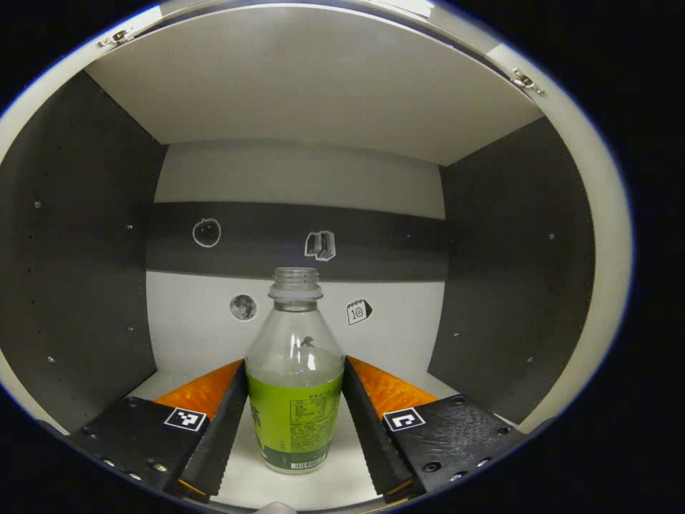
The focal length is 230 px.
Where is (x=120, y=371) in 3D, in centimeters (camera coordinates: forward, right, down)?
(13.7, -25.3, 16.1)

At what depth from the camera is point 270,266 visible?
28.0cm

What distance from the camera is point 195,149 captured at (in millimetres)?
251

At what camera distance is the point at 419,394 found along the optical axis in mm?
91

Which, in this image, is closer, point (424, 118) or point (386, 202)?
point (424, 118)

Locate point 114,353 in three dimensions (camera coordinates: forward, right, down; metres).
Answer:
(0.137, -0.252, 0.131)

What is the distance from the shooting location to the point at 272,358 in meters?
0.105

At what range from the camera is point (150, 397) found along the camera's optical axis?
6.32 inches

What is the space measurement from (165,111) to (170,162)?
10.7 cm

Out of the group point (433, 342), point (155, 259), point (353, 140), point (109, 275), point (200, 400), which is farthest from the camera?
point (433, 342)

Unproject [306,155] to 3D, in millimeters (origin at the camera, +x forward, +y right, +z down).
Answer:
(297, -46, -167)

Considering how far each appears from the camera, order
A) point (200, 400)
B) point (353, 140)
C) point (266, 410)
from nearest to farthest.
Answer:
point (200, 400) < point (266, 410) < point (353, 140)

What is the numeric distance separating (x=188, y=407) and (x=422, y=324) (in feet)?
1.138

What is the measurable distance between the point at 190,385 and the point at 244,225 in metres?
0.232

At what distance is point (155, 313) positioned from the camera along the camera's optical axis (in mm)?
231

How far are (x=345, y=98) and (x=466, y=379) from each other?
0.442 m

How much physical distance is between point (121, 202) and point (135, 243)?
0.229 ft

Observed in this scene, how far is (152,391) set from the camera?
175mm

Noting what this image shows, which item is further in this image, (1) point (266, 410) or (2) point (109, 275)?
(2) point (109, 275)

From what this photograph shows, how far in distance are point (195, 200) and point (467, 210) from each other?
0.396m

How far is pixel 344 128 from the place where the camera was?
0.851 ft

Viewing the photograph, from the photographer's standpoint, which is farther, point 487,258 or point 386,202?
point 386,202

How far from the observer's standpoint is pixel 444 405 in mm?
72
